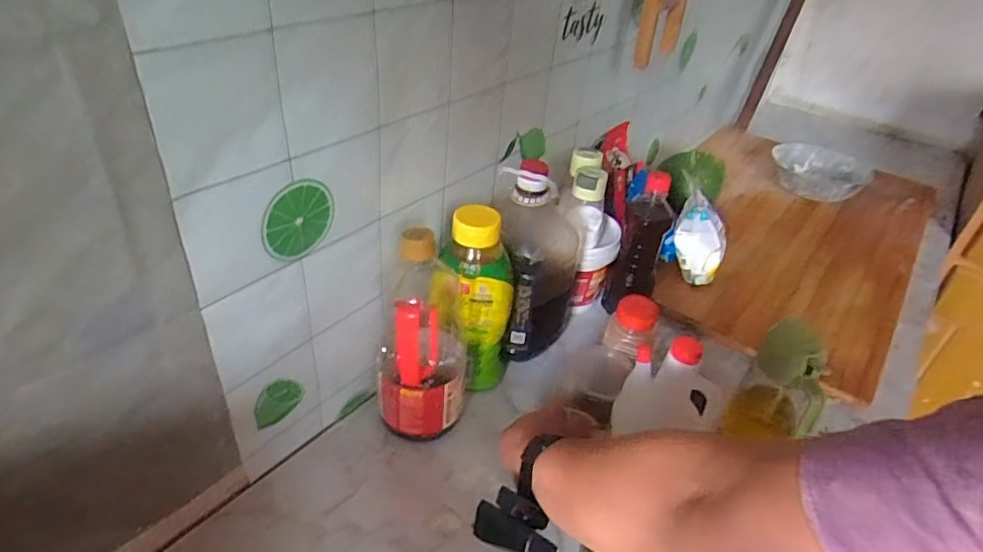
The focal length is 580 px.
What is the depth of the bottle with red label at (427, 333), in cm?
64.8
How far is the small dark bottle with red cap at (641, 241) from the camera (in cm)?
86.4
